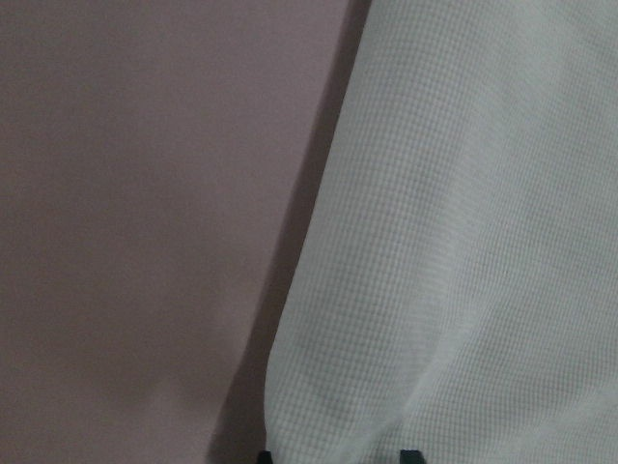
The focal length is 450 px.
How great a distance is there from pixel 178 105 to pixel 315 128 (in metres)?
0.05

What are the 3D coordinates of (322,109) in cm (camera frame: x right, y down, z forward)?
(0.4, -4.5, 16.1)

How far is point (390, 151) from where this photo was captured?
15.3 cm

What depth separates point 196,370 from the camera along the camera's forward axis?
0.495 feet

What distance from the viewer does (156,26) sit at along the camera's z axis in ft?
0.48

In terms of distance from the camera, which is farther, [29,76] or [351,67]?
[351,67]

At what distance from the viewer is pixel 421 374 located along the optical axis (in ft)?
0.53

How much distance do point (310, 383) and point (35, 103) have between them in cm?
12.3

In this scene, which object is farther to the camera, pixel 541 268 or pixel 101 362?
pixel 541 268

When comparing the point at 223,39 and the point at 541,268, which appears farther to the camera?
the point at 541,268

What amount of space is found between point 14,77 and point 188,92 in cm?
5.2

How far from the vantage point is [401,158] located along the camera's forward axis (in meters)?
0.15

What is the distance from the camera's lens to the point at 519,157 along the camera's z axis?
17.9 cm

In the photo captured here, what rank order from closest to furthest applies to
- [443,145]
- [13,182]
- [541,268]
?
[13,182] < [443,145] < [541,268]

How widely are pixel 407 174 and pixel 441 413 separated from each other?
9.0 cm

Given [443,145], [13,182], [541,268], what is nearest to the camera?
[13,182]

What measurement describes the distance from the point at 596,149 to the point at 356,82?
0.365 ft

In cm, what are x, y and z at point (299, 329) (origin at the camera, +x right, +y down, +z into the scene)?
(-0.3, 3.2, 15.1)

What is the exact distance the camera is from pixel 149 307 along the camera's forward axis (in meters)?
0.15

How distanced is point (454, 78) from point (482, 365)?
108 millimetres

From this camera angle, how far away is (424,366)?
0.532 feet

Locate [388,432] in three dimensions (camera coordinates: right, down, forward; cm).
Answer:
(2.9, 7.2, 16.3)

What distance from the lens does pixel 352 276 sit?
0.489 feet
